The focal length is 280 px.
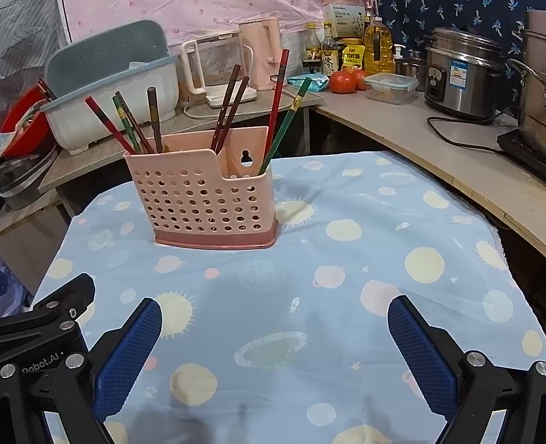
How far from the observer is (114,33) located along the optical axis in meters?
0.585

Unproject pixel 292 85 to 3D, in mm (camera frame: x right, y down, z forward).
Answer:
(69, -484, 909)

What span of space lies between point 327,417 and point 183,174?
0.966 ft

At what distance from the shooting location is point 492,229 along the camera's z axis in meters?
0.357

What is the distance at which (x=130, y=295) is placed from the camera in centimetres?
32.1

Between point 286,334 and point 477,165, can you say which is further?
point 477,165

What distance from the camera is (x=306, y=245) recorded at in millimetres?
366

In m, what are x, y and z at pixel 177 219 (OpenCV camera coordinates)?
(-0.129, -0.003, 0.363)

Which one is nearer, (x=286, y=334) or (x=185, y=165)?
(x=286, y=334)

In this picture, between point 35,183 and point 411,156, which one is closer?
point 411,156

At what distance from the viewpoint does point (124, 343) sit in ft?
0.234

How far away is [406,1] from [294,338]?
1.296 meters

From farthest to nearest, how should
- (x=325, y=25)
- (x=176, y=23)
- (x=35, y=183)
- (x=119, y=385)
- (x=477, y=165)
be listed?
(x=325, y=25) > (x=176, y=23) > (x=35, y=183) > (x=477, y=165) > (x=119, y=385)

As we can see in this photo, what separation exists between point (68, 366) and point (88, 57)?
37.16 inches

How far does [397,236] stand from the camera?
0.353 metres

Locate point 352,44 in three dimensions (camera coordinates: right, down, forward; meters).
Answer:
(0.315, -0.712, 0.925)

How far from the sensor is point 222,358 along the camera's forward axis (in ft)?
0.823

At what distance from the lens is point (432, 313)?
25.8 cm

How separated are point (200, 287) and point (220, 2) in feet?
3.159

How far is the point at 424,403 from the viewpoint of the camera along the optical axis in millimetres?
186

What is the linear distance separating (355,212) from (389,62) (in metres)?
0.759

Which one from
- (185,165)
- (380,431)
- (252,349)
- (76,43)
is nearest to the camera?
(380,431)

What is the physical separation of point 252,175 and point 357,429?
31.9 centimetres
